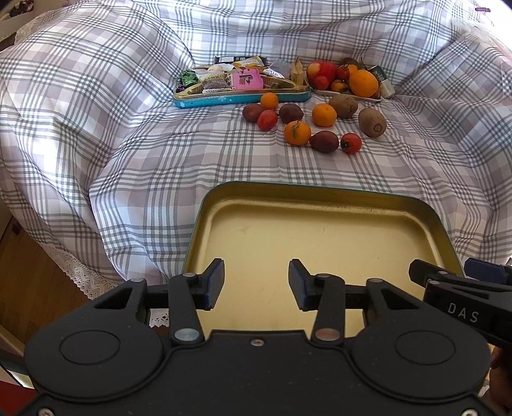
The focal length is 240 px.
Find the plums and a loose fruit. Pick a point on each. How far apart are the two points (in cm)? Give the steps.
Plums: at (324, 141), depth ≈ 33.3 cm
Loose fruit: at (298, 133), depth ≈ 34.1 cm
Offset in the image plane ≈ 4.0 cm
Depth offset = 34.1 - 33.3 = 0.8 cm
Total distance = √(offset in the image plane² + depth offset²) = √(4.0² + 0.8²) = 4.1 cm
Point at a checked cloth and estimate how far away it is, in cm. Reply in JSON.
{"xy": [160, 166], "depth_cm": 33.2}
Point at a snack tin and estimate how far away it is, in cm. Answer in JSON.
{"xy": [240, 98], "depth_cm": 44.9}
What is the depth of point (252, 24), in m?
0.442
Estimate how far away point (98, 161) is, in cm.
37.1
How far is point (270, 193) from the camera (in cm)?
29.0
